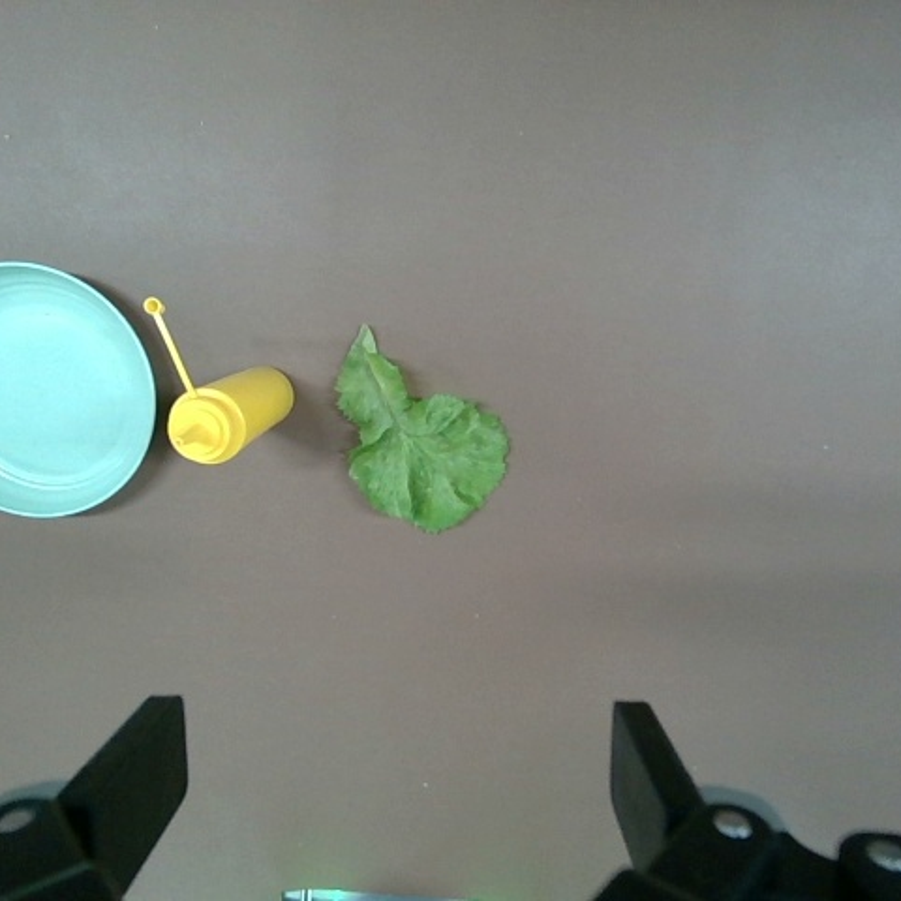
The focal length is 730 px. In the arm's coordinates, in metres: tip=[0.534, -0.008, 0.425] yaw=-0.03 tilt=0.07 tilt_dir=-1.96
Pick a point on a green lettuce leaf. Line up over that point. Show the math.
Green lettuce leaf: pixel (430, 458)
Going straight down, the gripper lands at: (447, 436)
Error right in the picture: about -0.013 m
Error up in the picture: about -0.018 m
Picture right, in the arm's axes = (cos(yaw), sin(yaw)) = (cos(-0.03), sin(-0.03)) = (1.000, -0.030)
Picture up, in the arm's axes = (-sin(yaw), cos(yaw)) = (0.030, 1.000)
Move = error right * picture right + error up * picture up = -0.013 * (1.000, -0.030) + (-0.018) * (0.030, 1.000) = (-0.014, -0.018) m
Target = tip + move = (0.534, -0.008) + (-0.014, -0.018) = (0.520, -0.026) m
Distance to move = sqrt((-0.014)^2 + (-0.018)^2) = 0.023 m
Lined up already (within 0.02 m)? 0.023 >= 0.02, so no
